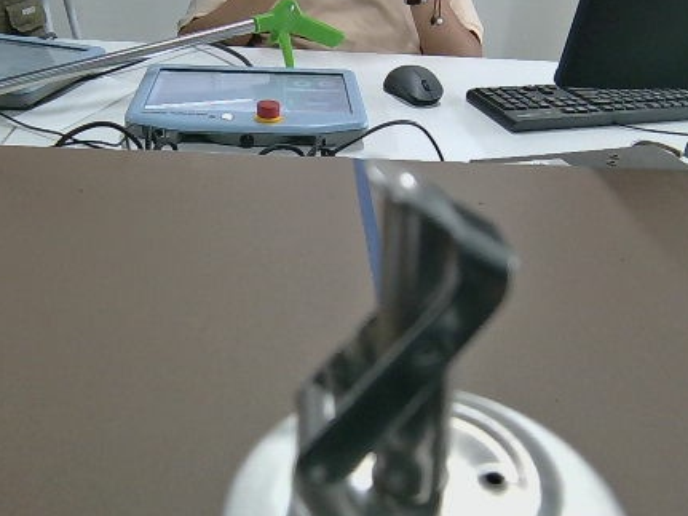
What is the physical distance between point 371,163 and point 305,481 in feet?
1.49

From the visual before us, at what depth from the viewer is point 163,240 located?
0.49m

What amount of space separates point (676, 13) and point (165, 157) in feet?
1.66

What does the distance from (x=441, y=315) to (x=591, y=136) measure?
2.991ft

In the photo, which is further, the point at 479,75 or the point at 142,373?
the point at 479,75

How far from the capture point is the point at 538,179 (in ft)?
2.05

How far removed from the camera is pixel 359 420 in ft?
0.59

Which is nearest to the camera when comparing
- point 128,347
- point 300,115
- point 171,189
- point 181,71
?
point 128,347

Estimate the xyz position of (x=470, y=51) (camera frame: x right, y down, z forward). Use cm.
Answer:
(24.3, -39.7, 140.9)

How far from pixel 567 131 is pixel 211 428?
2.625ft

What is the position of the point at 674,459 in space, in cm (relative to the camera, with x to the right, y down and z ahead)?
(15.8, 9.6, 36.1)

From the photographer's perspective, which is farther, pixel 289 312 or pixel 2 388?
pixel 289 312

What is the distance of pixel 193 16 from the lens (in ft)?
4.56

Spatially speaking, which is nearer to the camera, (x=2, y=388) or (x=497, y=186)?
(x=2, y=388)

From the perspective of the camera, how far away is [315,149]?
2.891 ft

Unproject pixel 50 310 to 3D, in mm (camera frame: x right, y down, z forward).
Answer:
(-167, 30, 419)

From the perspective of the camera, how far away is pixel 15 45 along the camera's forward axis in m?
1.07

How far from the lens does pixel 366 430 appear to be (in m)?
0.18

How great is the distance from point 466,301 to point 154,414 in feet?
0.77

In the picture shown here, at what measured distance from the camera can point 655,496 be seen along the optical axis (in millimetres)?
339

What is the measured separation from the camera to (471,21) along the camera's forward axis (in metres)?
1.47

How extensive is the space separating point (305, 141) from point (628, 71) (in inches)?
14.40

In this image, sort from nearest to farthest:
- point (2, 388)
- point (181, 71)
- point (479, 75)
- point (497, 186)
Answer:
point (2, 388), point (497, 186), point (181, 71), point (479, 75)
